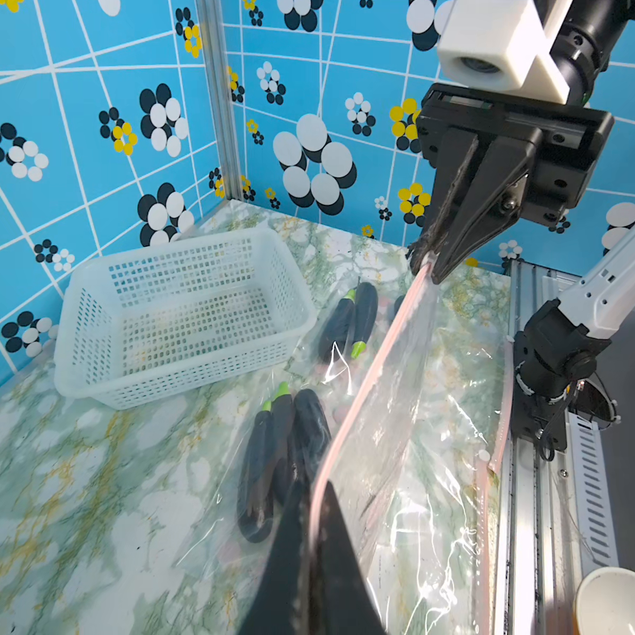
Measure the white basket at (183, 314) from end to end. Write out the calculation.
Actual span ≈ 36.2 cm
Edges: (55, 350), (301, 277)
Span in the image = √((301 - 55)² + (350 - 277)²) = 257 px
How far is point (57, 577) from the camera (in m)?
0.396
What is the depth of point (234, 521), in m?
0.439
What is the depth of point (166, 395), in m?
0.541
